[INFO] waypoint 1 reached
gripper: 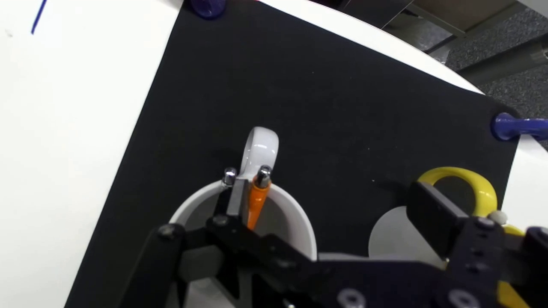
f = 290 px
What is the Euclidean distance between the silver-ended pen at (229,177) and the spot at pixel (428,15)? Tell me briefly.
68.3 cm

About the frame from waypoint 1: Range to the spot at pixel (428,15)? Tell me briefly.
63.8 cm from the camera.

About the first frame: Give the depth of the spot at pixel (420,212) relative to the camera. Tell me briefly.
Looks like 14.7 cm.

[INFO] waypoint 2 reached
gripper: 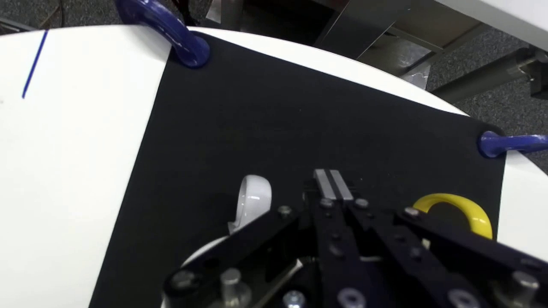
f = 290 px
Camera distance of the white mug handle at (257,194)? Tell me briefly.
Maybe 18.9 cm.

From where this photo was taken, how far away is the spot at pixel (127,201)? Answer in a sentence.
Its depth is about 25.2 cm.

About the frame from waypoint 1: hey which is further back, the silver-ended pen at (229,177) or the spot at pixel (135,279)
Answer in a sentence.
My answer is the silver-ended pen at (229,177).

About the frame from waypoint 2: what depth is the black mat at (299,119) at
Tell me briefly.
28.9 cm.

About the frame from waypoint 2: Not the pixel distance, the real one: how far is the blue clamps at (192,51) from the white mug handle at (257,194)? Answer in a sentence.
I'd say 15.5 cm.

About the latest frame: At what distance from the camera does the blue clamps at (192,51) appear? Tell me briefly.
Approximately 26.6 cm.

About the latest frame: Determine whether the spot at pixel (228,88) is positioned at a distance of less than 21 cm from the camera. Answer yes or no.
no

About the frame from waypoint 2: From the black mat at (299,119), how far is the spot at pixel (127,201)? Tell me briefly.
About 17.3 cm.

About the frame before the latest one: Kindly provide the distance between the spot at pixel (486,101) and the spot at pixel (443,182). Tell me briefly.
Best guess: 10.2 cm.

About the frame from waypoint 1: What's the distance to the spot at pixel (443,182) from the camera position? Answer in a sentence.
It's about 29.9 cm away.

